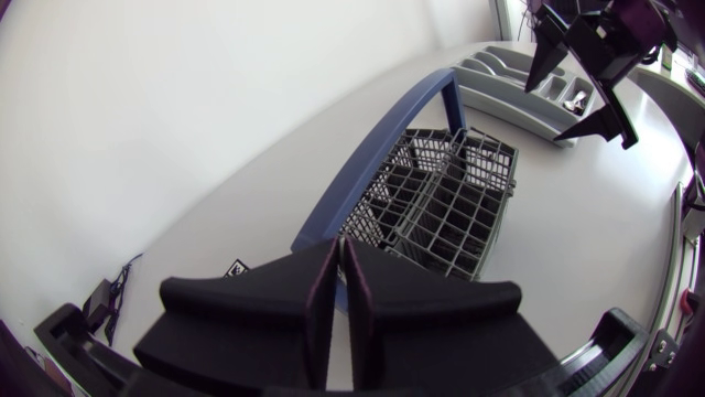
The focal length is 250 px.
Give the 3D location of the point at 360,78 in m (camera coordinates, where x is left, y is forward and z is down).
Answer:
(-0.061, 0.765, -0.329)

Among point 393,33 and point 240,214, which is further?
point 393,33

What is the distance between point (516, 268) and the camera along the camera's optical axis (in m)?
0.237

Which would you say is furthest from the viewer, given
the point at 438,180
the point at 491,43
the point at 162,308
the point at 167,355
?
the point at 491,43

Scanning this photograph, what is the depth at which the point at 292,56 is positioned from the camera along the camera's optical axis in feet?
2.050

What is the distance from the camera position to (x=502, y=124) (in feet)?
1.351

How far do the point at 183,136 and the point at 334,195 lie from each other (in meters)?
0.598

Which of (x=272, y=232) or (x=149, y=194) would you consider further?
(x=149, y=194)

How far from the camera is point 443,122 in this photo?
484mm

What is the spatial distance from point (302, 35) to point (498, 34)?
0.742 m

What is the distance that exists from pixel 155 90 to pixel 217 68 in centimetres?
17.4

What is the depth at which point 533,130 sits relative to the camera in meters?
0.351

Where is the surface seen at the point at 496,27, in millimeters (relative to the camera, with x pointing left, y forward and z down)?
(-591, 690, -587)

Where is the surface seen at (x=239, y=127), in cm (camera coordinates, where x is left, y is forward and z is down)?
(28.2, 63.7, -14.5)

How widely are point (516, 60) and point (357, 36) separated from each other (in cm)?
48.1

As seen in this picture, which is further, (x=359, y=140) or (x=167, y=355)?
(x=359, y=140)

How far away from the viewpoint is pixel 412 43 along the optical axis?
0.798 m

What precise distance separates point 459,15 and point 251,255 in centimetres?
118.4

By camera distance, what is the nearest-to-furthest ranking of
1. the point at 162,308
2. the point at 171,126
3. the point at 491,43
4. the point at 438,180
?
the point at 438,180, the point at 162,308, the point at 171,126, the point at 491,43

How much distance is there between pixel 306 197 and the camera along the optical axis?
479 mm

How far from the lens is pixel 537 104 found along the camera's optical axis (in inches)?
14.57

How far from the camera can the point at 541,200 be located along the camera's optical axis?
278 millimetres

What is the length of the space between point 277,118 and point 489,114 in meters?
0.551
